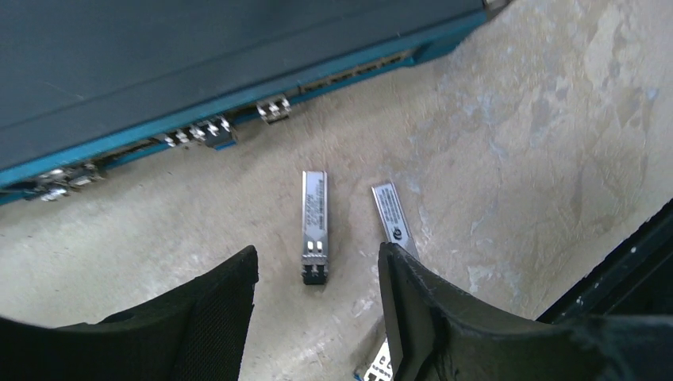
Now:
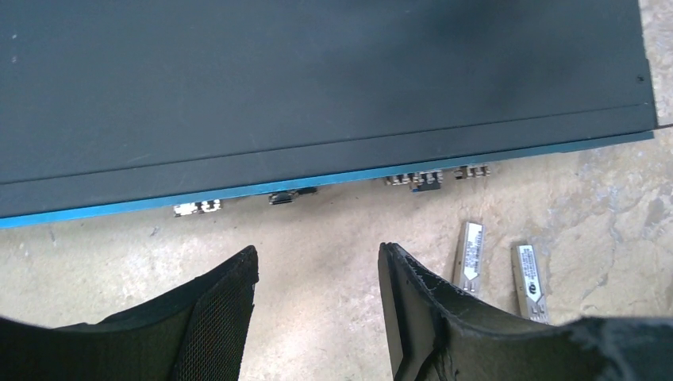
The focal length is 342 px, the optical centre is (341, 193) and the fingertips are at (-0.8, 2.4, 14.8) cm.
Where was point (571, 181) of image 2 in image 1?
[431, 98]
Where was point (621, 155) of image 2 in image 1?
[486, 56]
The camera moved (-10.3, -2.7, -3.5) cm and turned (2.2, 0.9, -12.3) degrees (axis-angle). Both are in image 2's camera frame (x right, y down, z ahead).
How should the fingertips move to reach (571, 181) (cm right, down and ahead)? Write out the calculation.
Match in image 1: (431, 98)
Lens distortion: small
Without the rotation = (431, 98) rotated by (-2.2, -0.9, 12.3) degrees = (441, 133)
Disparity in x = 441 - 571 = -130 px
Pixels from centre = 441 - 341 = 100 px
Depth = (focal length * move right - pixels from centre * move ahead) / disparity = (342 * (-10.3) - 100 * (-3.5)) / (-130) = (-3522.6 - (-350)) / (-130) = -3172.6 / (-130) = 24.4 cm
Right of the camera ~ 16.6 cm
Down from the camera ~ -0.9 cm
Offset = (right, down, depth) - fingertips = (16.6, -0.9, 24.4) - (-0.8, 2.4, 14.8) = (17.4, -3.3, 9.6) cm
Would closing now pinch that exact spot? no
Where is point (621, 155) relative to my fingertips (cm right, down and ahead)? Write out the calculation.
Match in image 1: (486, 56)
Lens distortion: small
Without the rotation = (486, 56) rotated by (-2.2, -0.9, 12.3) degrees = (502, 104)
Disparity in x = 502 - 621 = -119 px
Pixels from centre = 502 - 341 = 161 px
Depth = (focal length * move right - pixels from centre * move ahead) / disparity = (342 * (-10.3) - 161 * (-3.5)) / (-119) = (-3522.6 - (-563.5)) / (-119) = -2959.1 / (-119) = 24.9 cm
Right of the camera ~ 20.6 cm
Down from the camera ~ -2.8 cm
Offset = (right, down, depth) - fingertips = (20.6, -2.8, 24.9) - (-0.8, 2.4, 14.8) = (21.4, -5.2, 10.1) cm
Would closing now pinch that exact spot? no
